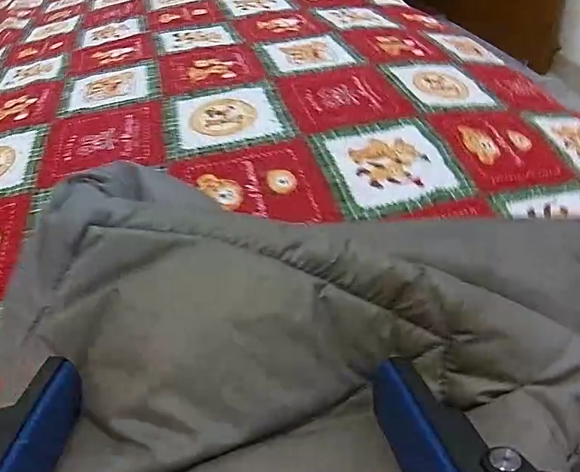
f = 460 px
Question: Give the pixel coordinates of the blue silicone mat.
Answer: I can't tell, because I don't see any blue silicone mat.

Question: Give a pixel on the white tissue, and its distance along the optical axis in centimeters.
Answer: This image doesn't seem to have a white tissue in it.

